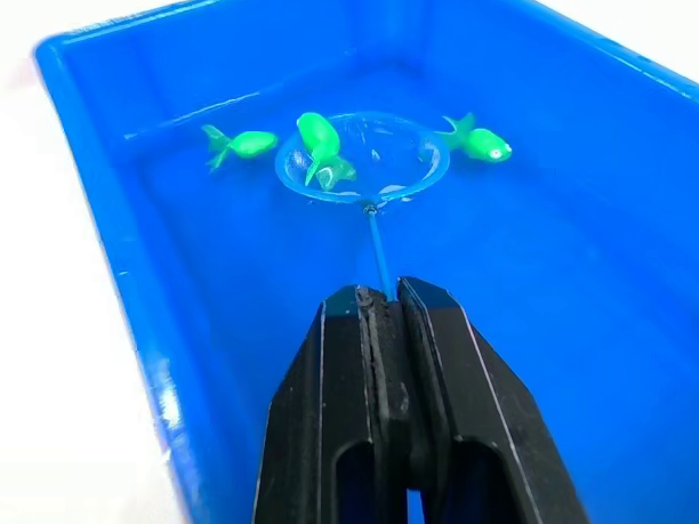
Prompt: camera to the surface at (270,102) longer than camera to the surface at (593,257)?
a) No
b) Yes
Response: b

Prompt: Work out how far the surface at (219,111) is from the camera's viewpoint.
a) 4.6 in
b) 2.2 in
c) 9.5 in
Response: c

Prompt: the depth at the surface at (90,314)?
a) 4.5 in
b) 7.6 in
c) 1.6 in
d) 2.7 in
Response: b

